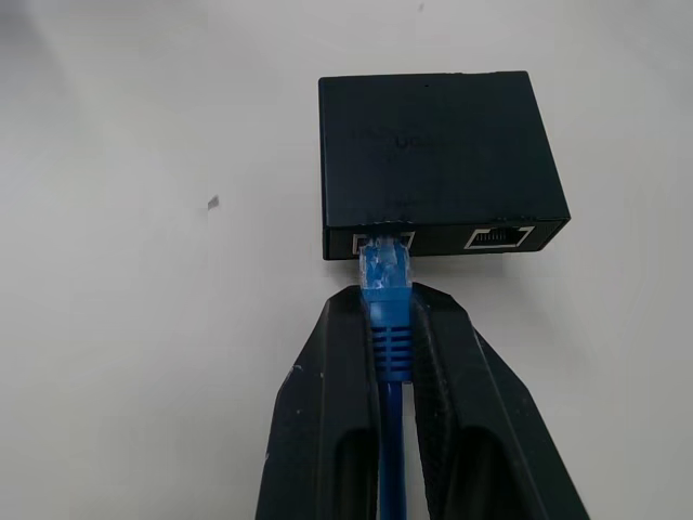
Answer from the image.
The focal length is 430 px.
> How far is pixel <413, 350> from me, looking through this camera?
8.3 centimetres.
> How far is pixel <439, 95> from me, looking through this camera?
10.0 centimetres.
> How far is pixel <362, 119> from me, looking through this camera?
9.7 centimetres.
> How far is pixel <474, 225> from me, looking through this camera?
8.9 centimetres.
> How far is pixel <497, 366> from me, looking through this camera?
6.9 centimetres.
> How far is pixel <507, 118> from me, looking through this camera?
9.7 centimetres.
